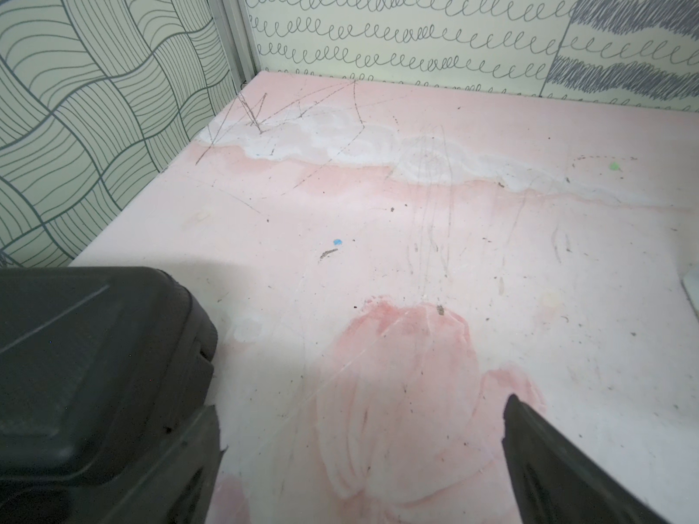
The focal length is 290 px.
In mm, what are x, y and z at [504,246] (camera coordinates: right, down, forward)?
(108, -10, 199)

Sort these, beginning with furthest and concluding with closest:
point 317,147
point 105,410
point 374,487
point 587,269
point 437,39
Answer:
point 437,39
point 317,147
point 587,269
point 374,487
point 105,410

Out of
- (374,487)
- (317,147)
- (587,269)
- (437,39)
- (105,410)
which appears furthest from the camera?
(437,39)

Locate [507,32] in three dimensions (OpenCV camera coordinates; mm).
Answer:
(176, -239, 312)

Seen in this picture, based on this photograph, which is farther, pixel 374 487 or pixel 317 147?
pixel 317 147

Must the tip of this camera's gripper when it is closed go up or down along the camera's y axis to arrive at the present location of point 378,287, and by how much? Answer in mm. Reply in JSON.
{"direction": "up", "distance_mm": 34}

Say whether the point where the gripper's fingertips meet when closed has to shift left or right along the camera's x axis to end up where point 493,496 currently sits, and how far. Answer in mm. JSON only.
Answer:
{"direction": "right", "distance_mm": 56}

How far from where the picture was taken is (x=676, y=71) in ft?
0.96

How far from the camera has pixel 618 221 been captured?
20.6 centimetres

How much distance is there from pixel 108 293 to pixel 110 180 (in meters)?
0.22

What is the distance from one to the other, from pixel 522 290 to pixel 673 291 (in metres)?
0.09

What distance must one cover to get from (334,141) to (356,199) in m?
0.08

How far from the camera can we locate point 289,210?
0.23 metres

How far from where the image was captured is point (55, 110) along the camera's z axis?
0.763ft

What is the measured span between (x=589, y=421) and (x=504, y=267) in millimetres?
87

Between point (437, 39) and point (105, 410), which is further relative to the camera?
point (437, 39)

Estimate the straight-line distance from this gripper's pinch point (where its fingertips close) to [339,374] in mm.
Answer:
63

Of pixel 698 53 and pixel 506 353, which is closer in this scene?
pixel 506 353

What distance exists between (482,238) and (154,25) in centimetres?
36.4

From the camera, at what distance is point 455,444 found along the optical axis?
0.446ft

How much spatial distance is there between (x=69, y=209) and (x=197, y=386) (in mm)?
216

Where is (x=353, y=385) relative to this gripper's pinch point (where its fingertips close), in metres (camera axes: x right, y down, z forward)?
(-0.002, 0.011, 0.058)

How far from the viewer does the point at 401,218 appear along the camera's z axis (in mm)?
220

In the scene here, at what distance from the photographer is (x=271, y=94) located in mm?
343

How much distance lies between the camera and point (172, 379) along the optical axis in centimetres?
12.7

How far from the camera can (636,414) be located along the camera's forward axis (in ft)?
0.45

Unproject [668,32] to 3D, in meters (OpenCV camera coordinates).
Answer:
(0.322, -0.217, 0.275)
